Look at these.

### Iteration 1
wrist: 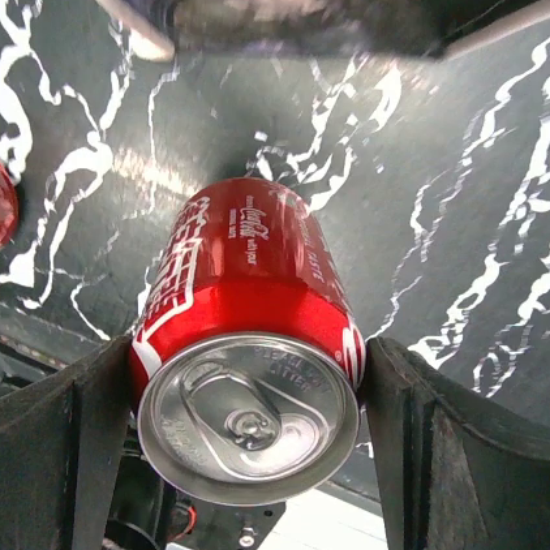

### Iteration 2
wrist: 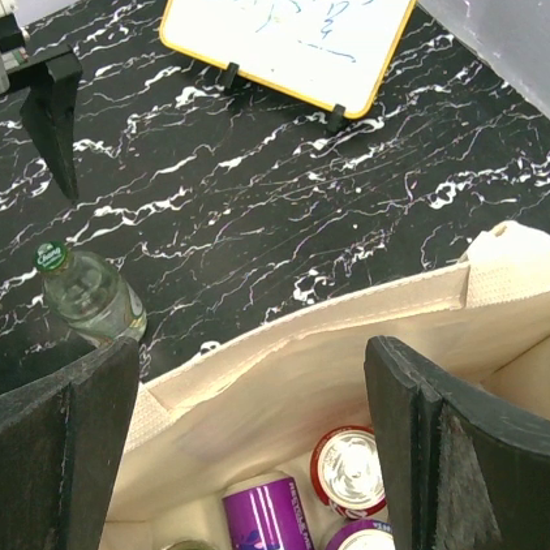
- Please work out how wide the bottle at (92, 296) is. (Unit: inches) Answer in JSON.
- {"result_in": 2.4}
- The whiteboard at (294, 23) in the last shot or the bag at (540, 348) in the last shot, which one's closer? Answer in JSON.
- {"result": "bag"}
